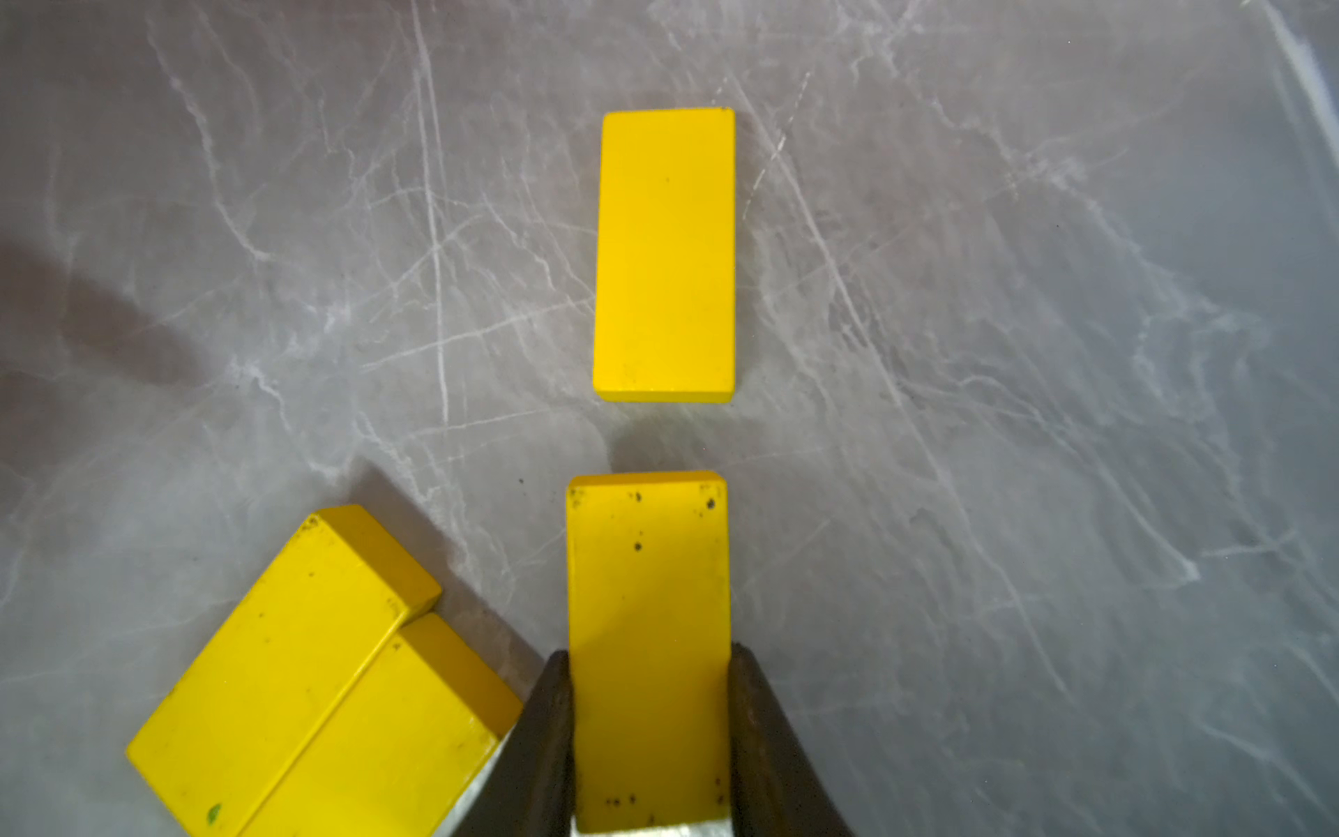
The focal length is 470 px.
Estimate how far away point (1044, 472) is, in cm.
10.6
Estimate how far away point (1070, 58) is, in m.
0.118
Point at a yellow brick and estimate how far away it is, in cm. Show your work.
Pixel: (647, 579)
Edge pixels: (569, 655), (731, 650)
Span in the image = sqrt((731 - 569)**2 + (655 - 650)**2) = 162 px
Physical span ~ 3.1 cm
Distance = focal length * physical span / span in the image = 470 * 3.1 / 162 = 9.0 cm
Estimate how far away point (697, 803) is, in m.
0.088
